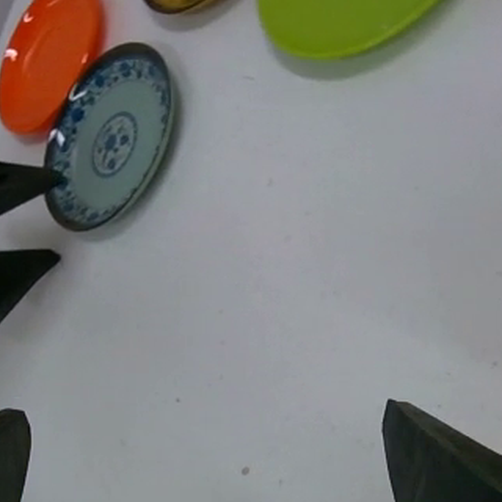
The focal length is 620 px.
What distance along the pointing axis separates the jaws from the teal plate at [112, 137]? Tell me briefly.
About 35.5 cm along the axis.
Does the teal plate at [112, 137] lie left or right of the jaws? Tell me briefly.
Left.
